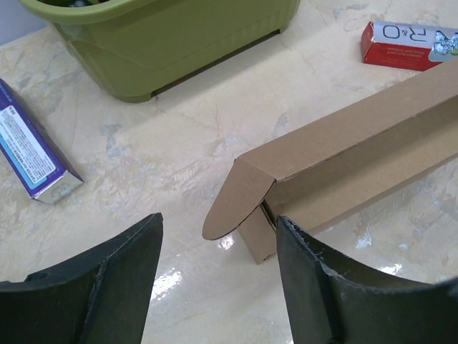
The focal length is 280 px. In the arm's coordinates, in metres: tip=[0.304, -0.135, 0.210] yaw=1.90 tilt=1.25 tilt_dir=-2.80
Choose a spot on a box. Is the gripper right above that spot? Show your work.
Box: pixel (416, 46)
Where the gripper would land: (219, 223)
Gap right in the image ≈ 0.268 m
Gap up in the image ≈ 0.286 m
Image right, in the arm's axes = (cos(yaw), sin(yaw)) = (cos(1.90), sin(1.90)) = (-0.323, 0.946)
Image up, in the arm's axes = (-sin(yaw), cos(yaw)) = (-0.946, -0.323)
Move = gap right · image right + gap up · image up = 0.268 · (-0.323, 0.946) + 0.286 · (-0.946, -0.323) = (-0.357, 0.161) m
Target = tip + move = (0.304, -0.135) + (-0.357, 0.161) = (-0.053, 0.026) m
Length of the move = √((-0.357)² + 0.161²) = 0.392 m
Lined up (within 0.02 m)? 0.392 ≥ 0.02, so no
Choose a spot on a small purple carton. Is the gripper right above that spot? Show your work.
Small purple carton: pixel (46, 175)
Where the gripper would land: (219, 223)
Gap right in the image ≈ -0.214 m
Gap up in the image ≈ 0.091 m
Image right, in the arm's axes = (cos(yaw), sin(yaw)) = (cos(1.90), sin(1.90)) = (-0.323, 0.946)
Image up, in the arm's axes = (-sin(yaw), cos(yaw)) = (-0.946, -0.323)
Move = gap right · image right + gap up · image up = -0.214 · (-0.323, 0.946) + 0.091 · (-0.946, -0.323) = (-0.017, -0.232) m
Target = tip + move = (0.304, -0.135) + (-0.017, -0.232) = (0.287, -0.367) m
Length of the move = √((-0.017)² + (-0.232)²) = 0.233 m
Lined up (within 0.02 m)? 0.233 ≥ 0.02, so no
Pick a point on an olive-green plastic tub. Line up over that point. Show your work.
Olive-green plastic tub: pixel (136, 46)
Where the gripper would land: (219, 223)
Gap right in the image ≈ -0.100 m
Gap up in the image ≈ 0.214 m
Image right, in the arm's axes = (cos(yaw), sin(yaw)) = (cos(1.90), sin(1.90)) = (-0.323, 0.946)
Image up, in the arm's axes = (-sin(yaw), cos(yaw)) = (-0.946, -0.323)
Move = gap right · image right + gap up · image up = -0.100 · (-0.323, 0.946) + 0.214 · (-0.946, -0.323) = (-0.170, -0.164) m
Target = tip + move = (0.304, -0.135) + (-0.170, -0.164) = (0.134, -0.299) m
Length of the move = √((-0.170)² + (-0.164)²) = 0.236 m
Lined up to begin with (within 0.02 m)? 0.236 ≥ 0.02, so no
